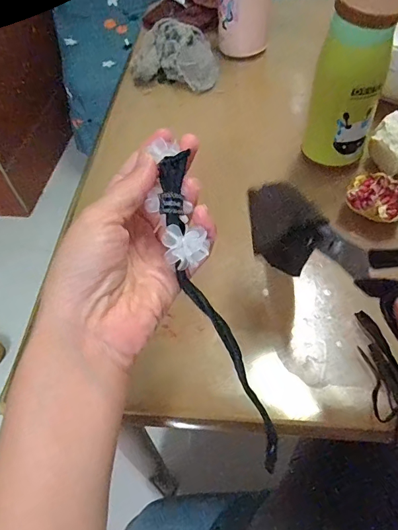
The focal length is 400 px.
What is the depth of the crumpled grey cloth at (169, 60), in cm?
61.3
